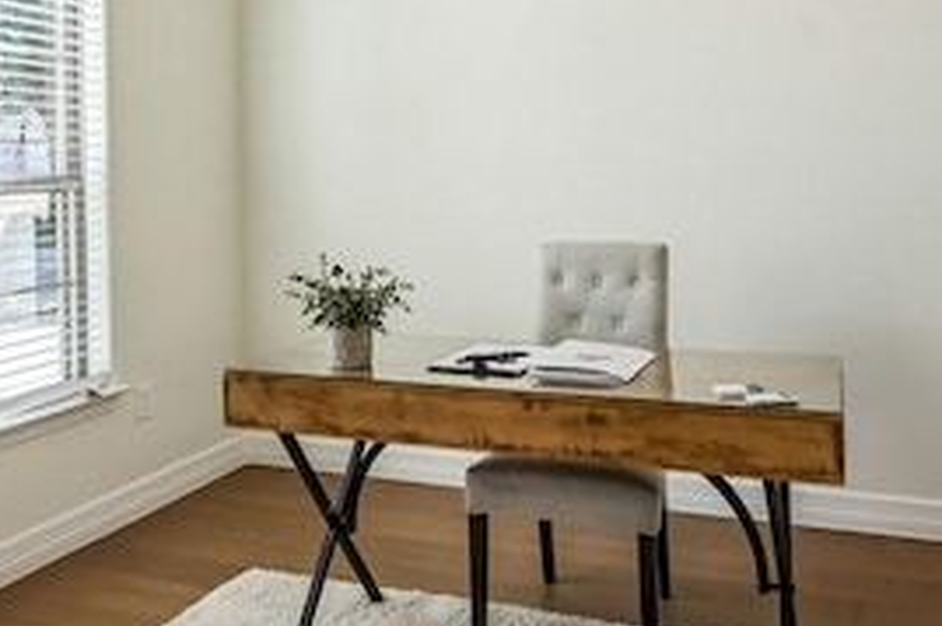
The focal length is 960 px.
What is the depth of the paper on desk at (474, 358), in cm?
224.4
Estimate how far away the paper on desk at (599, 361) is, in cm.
215.8
